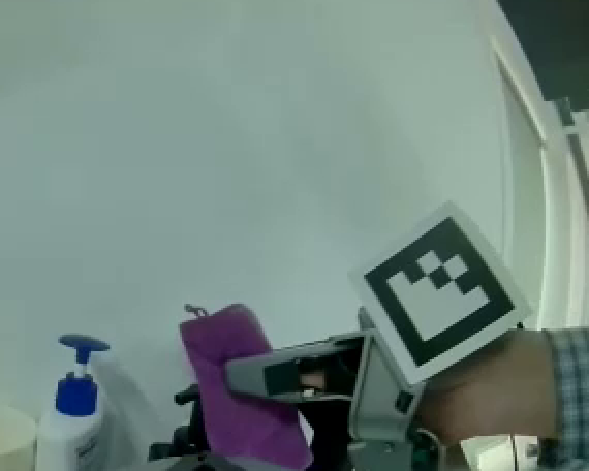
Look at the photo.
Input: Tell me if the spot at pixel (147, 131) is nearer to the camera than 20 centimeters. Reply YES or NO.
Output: NO
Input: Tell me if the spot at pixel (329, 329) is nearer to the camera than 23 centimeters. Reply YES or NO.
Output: NO
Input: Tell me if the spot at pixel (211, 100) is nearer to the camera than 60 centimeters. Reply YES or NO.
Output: YES
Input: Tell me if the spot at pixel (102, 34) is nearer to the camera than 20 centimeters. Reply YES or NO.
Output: NO
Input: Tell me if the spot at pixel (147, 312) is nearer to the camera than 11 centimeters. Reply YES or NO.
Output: NO
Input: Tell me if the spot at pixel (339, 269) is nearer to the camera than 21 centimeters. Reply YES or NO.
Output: NO
